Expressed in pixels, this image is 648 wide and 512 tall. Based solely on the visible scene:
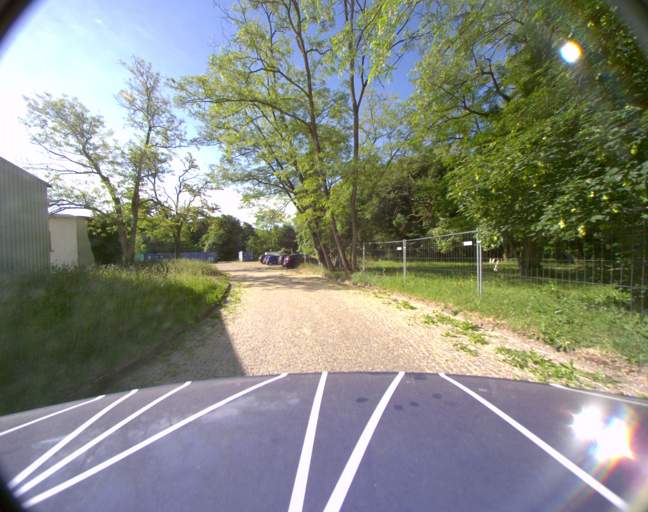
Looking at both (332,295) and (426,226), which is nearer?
(332,295)

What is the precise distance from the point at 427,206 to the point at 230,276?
84.1 ft

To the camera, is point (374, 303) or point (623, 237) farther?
point (374, 303)

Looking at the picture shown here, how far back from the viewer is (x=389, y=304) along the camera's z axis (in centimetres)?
727

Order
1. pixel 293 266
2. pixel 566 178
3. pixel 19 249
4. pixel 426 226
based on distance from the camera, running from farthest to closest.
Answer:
pixel 426 226
pixel 293 266
pixel 19 249
pixel 566 178

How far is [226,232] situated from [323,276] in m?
55.7

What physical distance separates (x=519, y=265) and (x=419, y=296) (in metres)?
7.44

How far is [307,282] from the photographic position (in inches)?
544

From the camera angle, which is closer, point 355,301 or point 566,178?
point 566,178

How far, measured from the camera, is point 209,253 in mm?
50823

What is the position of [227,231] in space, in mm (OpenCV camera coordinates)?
(-28008, -7718, 65324)

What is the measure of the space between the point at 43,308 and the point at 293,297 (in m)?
6.39

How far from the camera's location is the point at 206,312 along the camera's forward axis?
6713 mm

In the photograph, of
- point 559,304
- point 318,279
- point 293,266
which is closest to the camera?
point 559,304

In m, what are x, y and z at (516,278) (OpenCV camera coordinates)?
(9.05, 0.96, 10.74)

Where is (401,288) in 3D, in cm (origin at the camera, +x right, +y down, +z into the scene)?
(285, 109, 846)

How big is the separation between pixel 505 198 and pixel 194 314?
24.9 feet

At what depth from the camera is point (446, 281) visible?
423 inches

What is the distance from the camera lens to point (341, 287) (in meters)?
11.1

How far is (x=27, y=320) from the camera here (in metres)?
2.90

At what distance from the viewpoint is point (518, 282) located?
1004cm

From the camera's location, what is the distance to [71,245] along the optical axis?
16.2 metres

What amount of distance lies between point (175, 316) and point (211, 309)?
190 centimetres
